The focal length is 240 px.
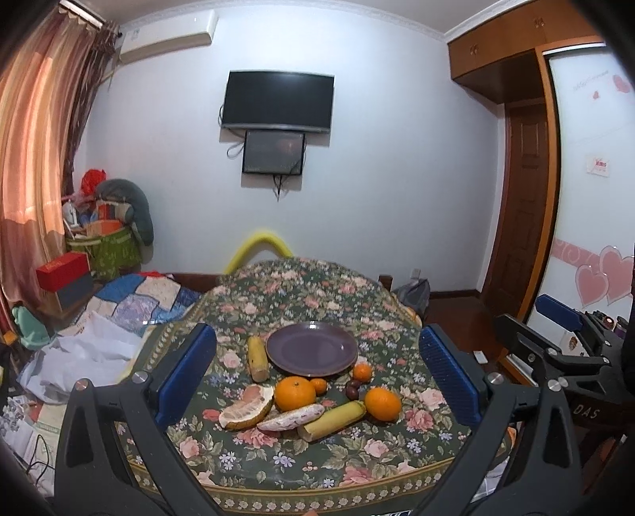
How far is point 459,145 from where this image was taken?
170.5 cm

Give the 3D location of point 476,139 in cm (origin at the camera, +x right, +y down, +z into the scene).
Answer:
(144.3, -106.6, 170.4)

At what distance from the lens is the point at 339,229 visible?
177.5 centimetres

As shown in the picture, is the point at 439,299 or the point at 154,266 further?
the point at 439,299

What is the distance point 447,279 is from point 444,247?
34.7cm

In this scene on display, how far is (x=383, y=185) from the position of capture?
1.72 metres

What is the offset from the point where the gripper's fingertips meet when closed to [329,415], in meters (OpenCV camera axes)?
(0.016, 0.200, 0.174)

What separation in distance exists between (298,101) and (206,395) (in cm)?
164.7

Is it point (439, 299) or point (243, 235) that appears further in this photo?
point (439, 299)

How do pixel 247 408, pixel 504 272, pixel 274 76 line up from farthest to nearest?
1. pixel 504 272
2. pixel 274 76
3. pixel 247 408

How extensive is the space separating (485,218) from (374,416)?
92.57 inches

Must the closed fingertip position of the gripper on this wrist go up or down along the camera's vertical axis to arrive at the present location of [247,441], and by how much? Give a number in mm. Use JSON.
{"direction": "down", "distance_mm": 224}

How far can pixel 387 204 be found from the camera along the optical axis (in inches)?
69.86

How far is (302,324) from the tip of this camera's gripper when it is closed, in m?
0.48

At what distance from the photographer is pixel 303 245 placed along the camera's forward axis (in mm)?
1772

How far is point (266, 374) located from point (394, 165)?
1.71 m

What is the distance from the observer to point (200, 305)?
0.74m

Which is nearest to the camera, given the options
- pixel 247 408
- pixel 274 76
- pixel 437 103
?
pixel 247 408

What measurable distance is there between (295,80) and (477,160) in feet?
5.59

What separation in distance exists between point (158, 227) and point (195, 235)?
12.72 inches

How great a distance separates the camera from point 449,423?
0.30 m

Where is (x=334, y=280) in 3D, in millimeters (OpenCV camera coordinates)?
(60, 89, 882)

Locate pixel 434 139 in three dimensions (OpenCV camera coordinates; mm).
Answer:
(943, -950, 1661)

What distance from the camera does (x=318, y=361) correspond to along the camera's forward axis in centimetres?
46.8

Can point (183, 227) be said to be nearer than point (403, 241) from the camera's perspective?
Yes

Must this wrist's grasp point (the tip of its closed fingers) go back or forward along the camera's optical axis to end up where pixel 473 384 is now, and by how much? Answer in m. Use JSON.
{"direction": "back", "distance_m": 0.061}

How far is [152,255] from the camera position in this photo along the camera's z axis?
159.3 centimetres
